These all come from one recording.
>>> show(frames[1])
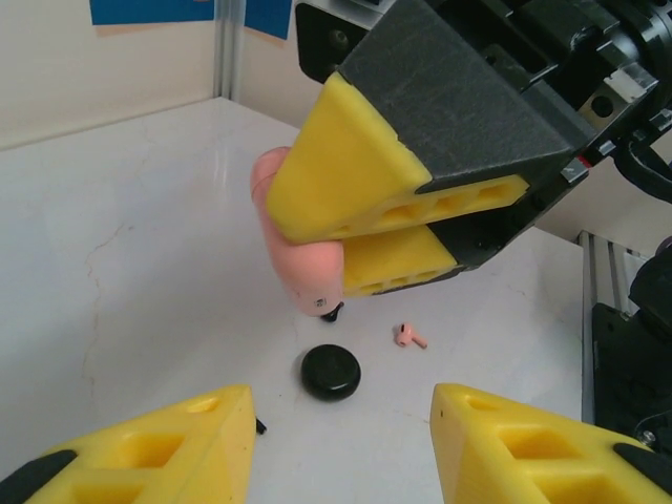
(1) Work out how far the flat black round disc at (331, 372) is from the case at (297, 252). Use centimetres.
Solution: 23.8 cm.
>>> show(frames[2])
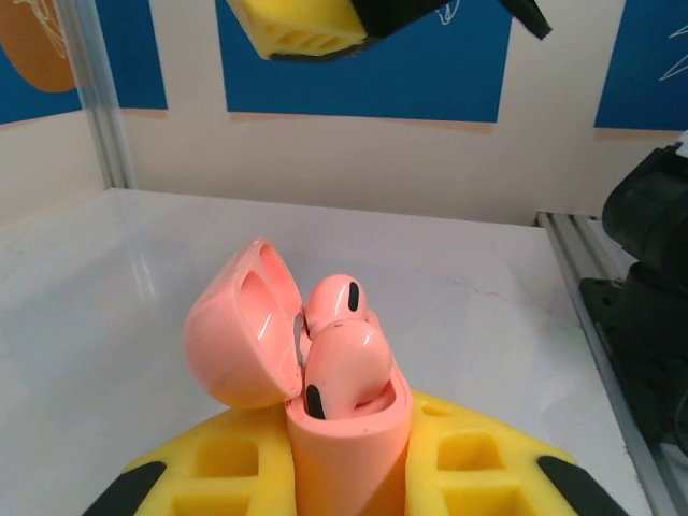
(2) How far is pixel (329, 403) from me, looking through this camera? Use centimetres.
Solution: 6.7 cm.
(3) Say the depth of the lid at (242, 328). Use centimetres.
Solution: 5.9 cm.
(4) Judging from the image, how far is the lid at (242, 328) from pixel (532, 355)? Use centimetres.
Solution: 33.3 cm.
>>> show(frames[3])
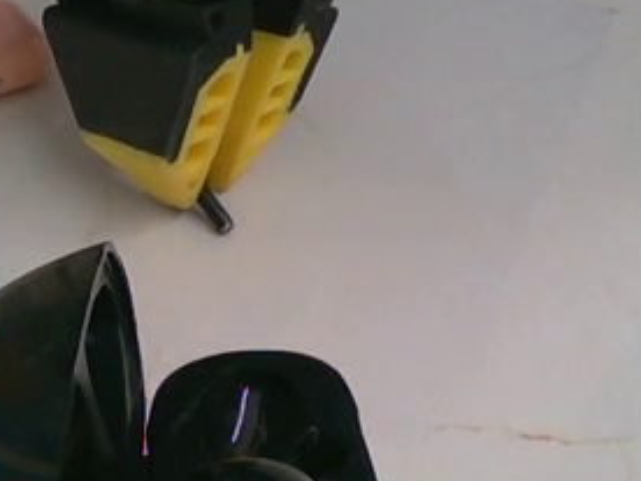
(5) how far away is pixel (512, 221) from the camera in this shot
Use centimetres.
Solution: 31.8 cm.
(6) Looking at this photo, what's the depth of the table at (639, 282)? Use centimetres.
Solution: 30.4 cm.
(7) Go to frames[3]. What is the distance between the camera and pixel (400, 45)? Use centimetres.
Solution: 39.1 cm.
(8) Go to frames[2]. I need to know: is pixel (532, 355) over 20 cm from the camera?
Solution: Yes.
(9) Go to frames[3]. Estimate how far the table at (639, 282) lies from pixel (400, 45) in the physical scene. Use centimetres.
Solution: 14.7 cm.
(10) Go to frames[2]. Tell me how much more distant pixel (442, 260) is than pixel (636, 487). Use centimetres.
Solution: 24.9 cm.
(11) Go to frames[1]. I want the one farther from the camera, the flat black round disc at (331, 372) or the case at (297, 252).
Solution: The flat black round disc.
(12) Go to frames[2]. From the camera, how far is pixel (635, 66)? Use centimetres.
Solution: 51.9 cm.
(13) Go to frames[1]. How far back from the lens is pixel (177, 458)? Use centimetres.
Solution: 6.0 cm.
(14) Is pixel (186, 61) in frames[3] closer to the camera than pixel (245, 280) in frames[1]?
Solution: Yes.
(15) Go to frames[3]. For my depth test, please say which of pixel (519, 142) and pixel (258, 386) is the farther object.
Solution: Pixel (519, 142).
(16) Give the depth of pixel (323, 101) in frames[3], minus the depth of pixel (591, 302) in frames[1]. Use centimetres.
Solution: -15.7 cm.
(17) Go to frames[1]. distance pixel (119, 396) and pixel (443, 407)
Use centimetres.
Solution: 28.6 cm.
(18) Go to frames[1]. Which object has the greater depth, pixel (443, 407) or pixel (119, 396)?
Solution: Pixel (119, 396).
